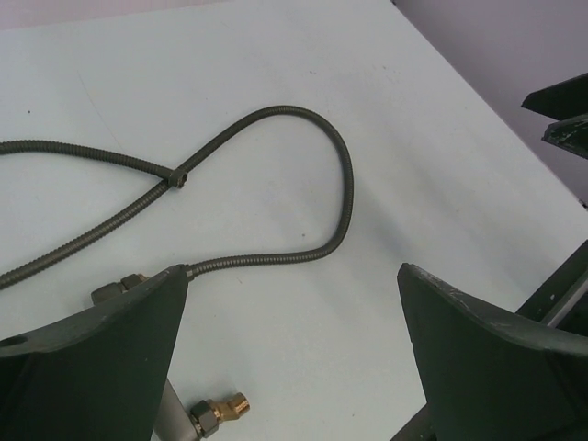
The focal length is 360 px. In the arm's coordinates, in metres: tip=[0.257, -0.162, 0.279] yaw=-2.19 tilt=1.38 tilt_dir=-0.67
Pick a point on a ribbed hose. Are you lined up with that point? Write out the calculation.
Ribbed hose: pixel (172, 178)
Spot straight below the gripper: (229, 357)
Gap right in the picture ~ -0.087 m
Gap up in the picture ~ 0.198 m
Picture right, in the arm's axes = (cos(yaw), sin(yaw)) = (cos(-2.19), sin(-2.19)) = (-0.580, -0.814)
Picture up, in the arm's axes = (-sin(yaw), cos(yaw)) = (0.814, -0.580)
Move = gap right * picture right + gap up * picture up = -0.087 * (-0.580, -0.814) + 0.198 * (0.814, -0.580) = (0.212, -0.044) m
Target = tip + move = (0.257, -0.162) + (0.212, -0.044) = (0.469, -0.206) m
Length of the move = sqrt(0.212**2 + (-0.044)**2) = 0.217 m
Lined up (within 0.02 m)? 0.217 >= 0.02, so no
